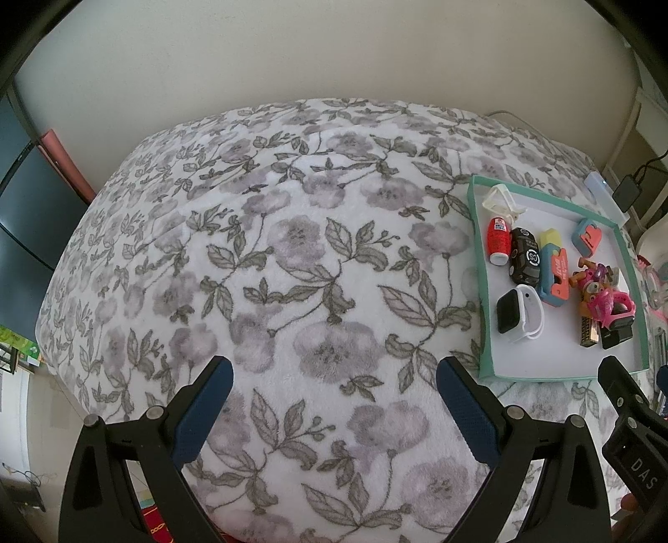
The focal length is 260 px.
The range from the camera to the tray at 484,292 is 8 inches.
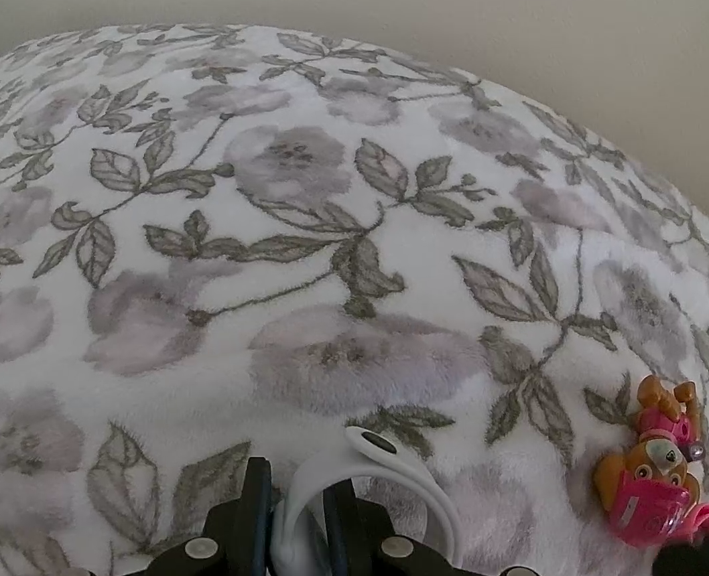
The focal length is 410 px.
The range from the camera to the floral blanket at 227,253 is 7 inches.
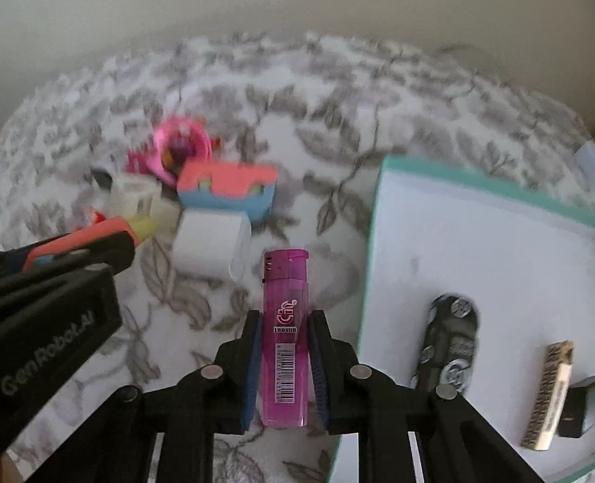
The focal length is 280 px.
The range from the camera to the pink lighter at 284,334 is 5 inches.
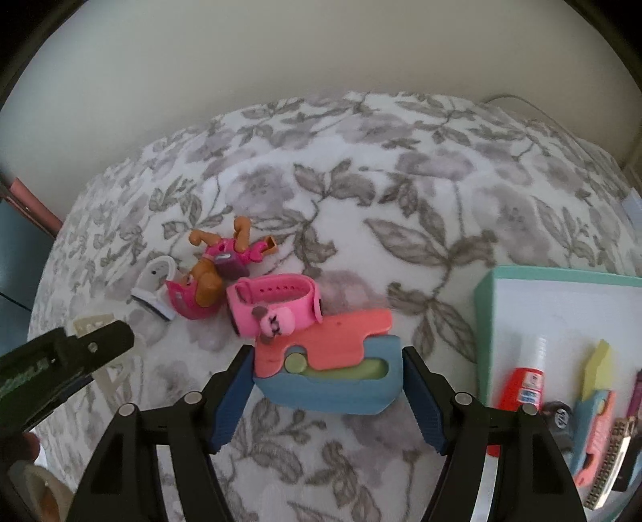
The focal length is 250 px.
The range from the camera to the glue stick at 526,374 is 4 inches.
